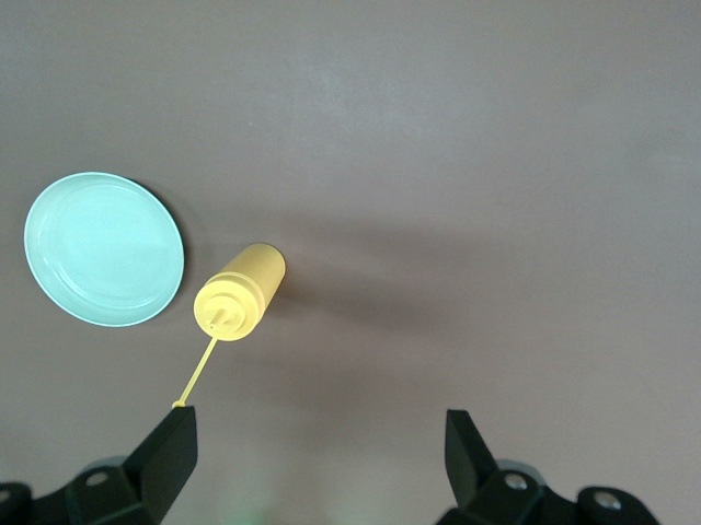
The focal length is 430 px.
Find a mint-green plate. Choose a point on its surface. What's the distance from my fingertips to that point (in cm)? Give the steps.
Where the fingertips would meet: at (325, 418), depth ≈ 16.4 cm
Mint-green plate: at (103, 243), depth ≈ 54.6 cm
Ahead = object depth - fingertip depth = 54.6 - 16.4 = 38.2 cm
Right of the fingertips ≈ -31.3 cm
Down from the fingertips ≈ -8.7 cm
Distance = sqrt(ahead^2 + right^2 + down^2) = sqrt(38.2^2 + (-31.3)^2 + (-8.7)^2) = 50.1 cm
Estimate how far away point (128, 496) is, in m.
0.103
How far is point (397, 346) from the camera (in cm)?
58.5
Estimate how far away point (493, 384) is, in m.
0.600
